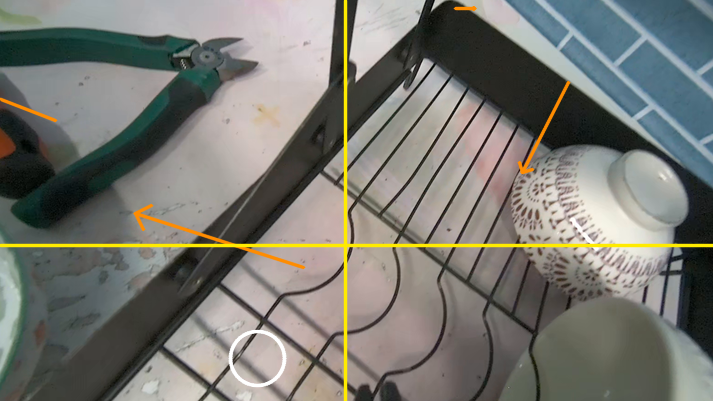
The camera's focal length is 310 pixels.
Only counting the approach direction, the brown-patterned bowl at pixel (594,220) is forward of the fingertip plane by 0.109m.
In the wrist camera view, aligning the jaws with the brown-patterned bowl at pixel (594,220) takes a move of 0.138m to the right and 0.003m up.
